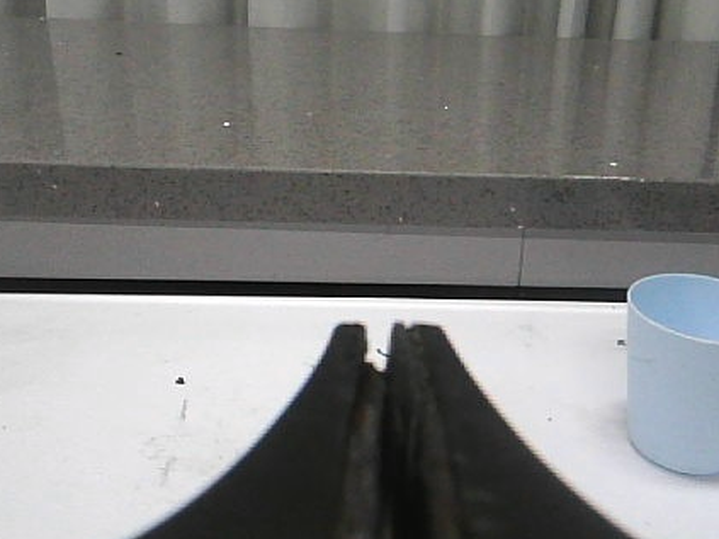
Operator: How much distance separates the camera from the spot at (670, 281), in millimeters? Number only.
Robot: 453
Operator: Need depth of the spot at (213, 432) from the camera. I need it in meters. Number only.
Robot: 0.456
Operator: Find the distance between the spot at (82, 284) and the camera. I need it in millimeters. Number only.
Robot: 611
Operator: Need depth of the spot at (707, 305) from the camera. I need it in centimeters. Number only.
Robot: 45.2
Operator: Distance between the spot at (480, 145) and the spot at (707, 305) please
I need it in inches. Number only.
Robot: 9.1
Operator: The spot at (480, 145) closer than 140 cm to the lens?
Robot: yes
